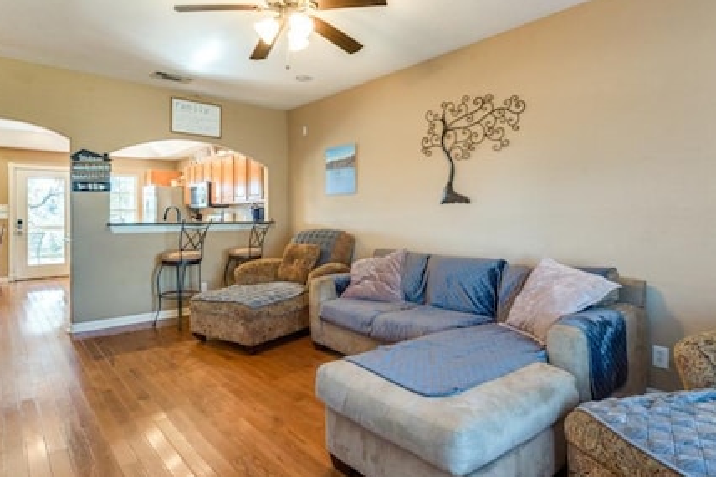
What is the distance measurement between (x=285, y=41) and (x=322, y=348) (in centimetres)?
261

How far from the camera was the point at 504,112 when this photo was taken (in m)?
3.18

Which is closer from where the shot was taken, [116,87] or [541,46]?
[541,46]

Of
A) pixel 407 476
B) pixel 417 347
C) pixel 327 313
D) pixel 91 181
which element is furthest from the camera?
pixel 91 181

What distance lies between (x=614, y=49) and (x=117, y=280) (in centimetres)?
487

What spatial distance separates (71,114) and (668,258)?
16.6 ft

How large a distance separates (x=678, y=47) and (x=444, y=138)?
172cm

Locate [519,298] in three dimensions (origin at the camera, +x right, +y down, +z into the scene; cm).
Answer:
(103, 37, 263)

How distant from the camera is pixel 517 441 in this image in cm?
158

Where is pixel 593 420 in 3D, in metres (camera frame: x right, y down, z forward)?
(0.86, 0.66, 1.53)

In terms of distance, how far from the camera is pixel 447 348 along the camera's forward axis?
86.6 inches

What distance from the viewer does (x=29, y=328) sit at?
4.38 meters

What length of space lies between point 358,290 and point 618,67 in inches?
97.7

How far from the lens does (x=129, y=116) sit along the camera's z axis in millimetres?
4277

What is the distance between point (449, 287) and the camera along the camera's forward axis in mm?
3166

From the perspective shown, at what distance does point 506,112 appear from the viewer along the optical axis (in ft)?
10.4

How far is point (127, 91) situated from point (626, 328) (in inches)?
191

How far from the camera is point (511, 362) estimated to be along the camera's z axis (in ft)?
6.48

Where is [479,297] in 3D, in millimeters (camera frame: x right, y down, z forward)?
(886, 414, 2998)

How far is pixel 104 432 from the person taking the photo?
7.68 ft

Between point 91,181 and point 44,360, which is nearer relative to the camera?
point 44,360

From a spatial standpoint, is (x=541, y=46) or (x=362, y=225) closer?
(x=541, y=46)

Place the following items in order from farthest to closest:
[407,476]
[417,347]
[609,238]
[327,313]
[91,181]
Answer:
[91,181]
[327,313]
[609,238]
[417,347]
[407,476]
